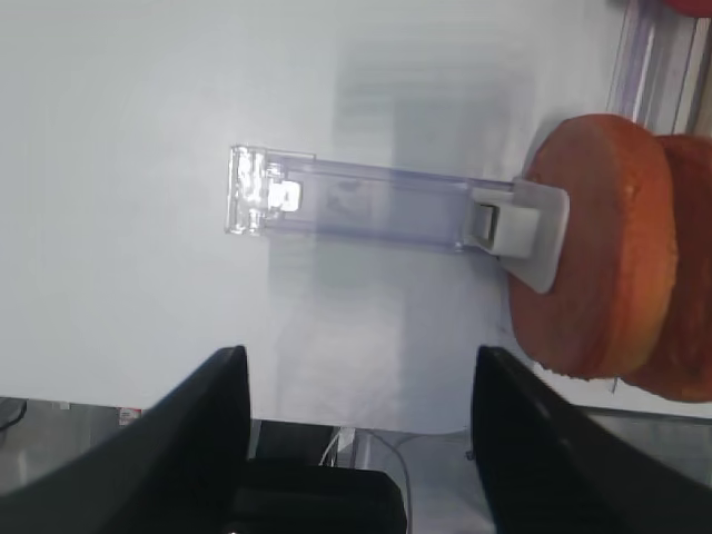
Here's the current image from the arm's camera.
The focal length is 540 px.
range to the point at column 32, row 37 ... 22.7 cm
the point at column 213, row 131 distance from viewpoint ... 23.8 cm
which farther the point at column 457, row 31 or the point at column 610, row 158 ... the point at column 457, row 31
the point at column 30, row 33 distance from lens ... 22.6 cm
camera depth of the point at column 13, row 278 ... 24.6 cm
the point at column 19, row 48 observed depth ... 22.7 cm
